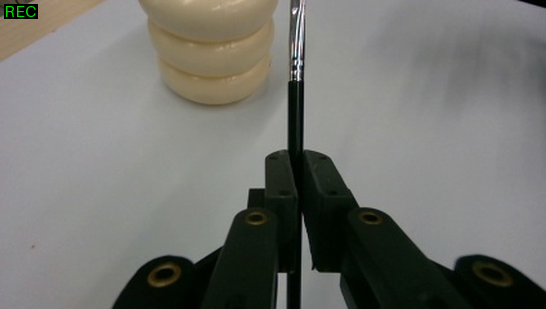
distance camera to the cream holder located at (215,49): 20.2 centimetres.
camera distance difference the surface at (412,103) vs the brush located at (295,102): 19.5 centimetres.
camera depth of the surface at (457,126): 27.4 centimetres.
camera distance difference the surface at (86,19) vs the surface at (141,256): 12.3 centimetres.
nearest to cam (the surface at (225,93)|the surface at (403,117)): The surface at (225,93).
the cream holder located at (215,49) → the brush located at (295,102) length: 13.6 centimetres.
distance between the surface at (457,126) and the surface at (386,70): 9.3 centimetres.
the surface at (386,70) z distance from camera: 30.8 centimetres.
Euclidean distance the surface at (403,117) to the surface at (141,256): 25.5 centimetres.
